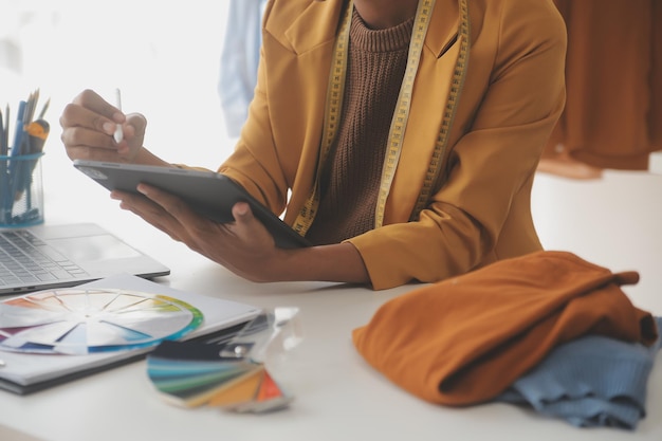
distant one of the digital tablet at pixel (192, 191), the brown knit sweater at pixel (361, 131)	brown knit sweater
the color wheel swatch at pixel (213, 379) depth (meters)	1.11
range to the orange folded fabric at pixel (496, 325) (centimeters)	111
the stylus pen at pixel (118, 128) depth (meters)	1.53
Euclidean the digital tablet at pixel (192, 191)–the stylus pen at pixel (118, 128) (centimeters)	24
